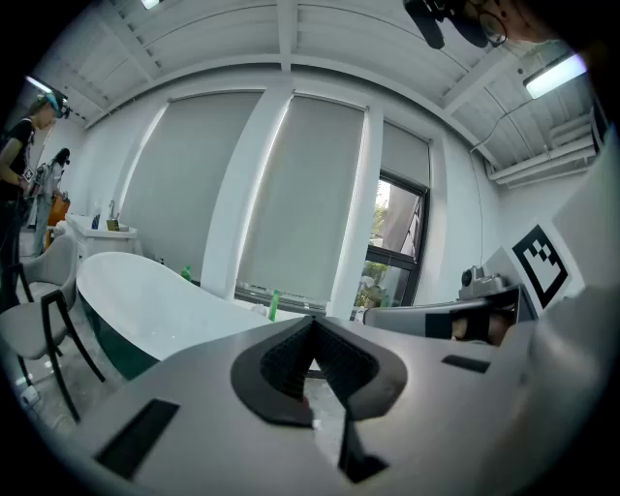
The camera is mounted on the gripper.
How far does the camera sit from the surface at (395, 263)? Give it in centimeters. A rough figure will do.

around 125 cm

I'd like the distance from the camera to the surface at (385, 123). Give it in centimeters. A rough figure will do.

around 119 cm

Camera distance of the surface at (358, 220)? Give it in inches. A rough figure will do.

around 37 in

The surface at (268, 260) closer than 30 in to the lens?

no

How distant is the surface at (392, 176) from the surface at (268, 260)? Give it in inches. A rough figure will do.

around 55 in

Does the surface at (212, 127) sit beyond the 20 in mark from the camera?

yes

